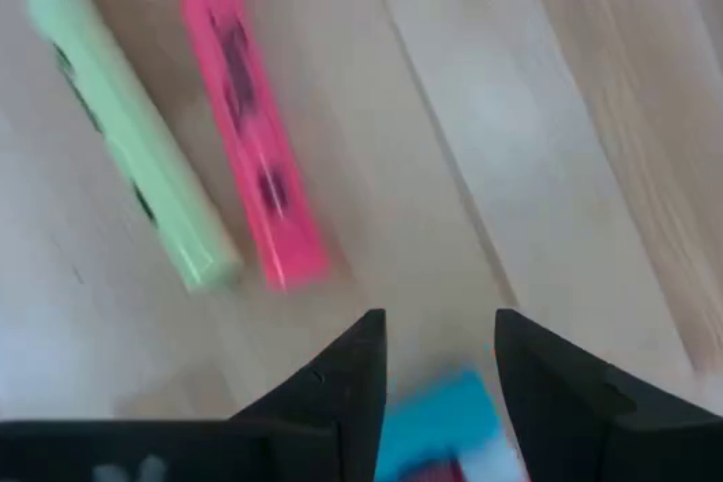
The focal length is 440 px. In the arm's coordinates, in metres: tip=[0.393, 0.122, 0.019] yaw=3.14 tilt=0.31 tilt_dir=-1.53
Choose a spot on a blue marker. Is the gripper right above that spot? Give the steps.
Blue marker: at (431, 413)
Going straight down, the gripper lands at: (434, 303)
Offset right in the image ≈ -0.001 m
Offset up in the image ≈ -0.032 m
Image right, in the arm's axes = (cos(yaw), sin(yaw)) = (cos(3.14), sin(3.14)) = (-1.000, 0.002)
Image up, in the arm's axes = (-sin(yaw), cos(yaw)) = (-0.002, -1.000)
Move = offset right · image right + offset up · image up = -0.001 · (-1.000, 0.002) + (-0.032) · (-0.002, -1.000) = (0.001, 0.032) m
Goal = tip + move = (0.393, 0.122) + (0.001, 0.032) = (0.394, 0.154) m
Distance to move = √(0.001² + 0.032²) = 0.032 m
Lined up (within 0.02 m)? 0.032 ≥ 0.02, so no
